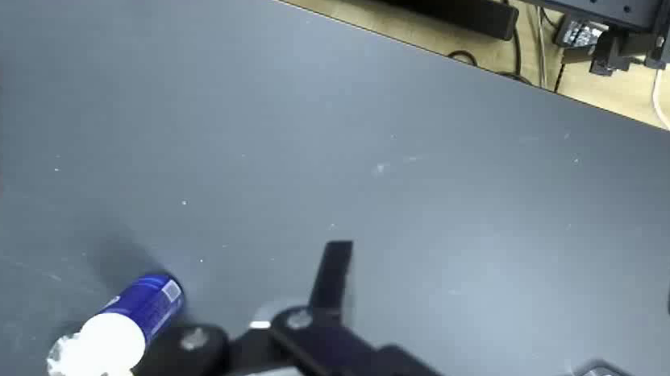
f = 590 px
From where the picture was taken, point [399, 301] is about 0.602 metres away.
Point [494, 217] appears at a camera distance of 0.578 metres.
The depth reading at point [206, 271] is 0.612 metres.
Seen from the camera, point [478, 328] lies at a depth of 0.602 metres.
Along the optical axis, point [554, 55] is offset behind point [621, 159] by 0.712 metres.
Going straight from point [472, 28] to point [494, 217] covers 0.778 metres.
